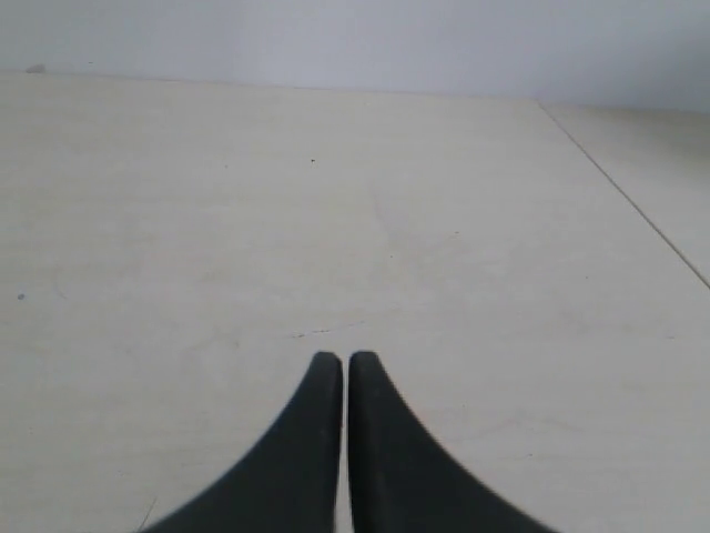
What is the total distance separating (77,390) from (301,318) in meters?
0.132

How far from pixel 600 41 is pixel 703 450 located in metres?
0.515

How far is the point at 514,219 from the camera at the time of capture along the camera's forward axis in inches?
18.93

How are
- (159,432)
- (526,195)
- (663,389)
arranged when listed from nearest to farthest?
(159,432) → (663,389) → (526,195)

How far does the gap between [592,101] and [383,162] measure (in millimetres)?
353

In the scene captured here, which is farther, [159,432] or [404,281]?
[404,281]

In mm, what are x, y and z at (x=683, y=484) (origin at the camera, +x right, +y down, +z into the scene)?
(175, 128, 292)

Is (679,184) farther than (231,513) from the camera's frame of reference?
Yes

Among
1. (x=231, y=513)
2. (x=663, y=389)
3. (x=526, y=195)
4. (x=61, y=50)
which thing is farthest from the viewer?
(x=61, y=50)

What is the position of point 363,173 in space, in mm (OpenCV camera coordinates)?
(9, -65, 514)

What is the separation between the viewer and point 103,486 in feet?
0.843

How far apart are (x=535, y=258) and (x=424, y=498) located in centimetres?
39.7

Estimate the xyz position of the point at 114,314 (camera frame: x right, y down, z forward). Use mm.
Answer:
(-148, 44, 341)

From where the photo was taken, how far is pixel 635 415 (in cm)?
32.4

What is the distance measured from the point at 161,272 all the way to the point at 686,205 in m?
0.483

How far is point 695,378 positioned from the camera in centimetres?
35.3

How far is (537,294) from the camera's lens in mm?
402

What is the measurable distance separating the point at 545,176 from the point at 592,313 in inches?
7.83

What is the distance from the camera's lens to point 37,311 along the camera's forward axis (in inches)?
13.27

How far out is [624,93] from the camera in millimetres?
717

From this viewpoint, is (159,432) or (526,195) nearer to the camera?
(159,432)

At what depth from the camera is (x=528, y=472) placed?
0.941ft

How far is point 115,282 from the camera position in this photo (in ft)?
1.193
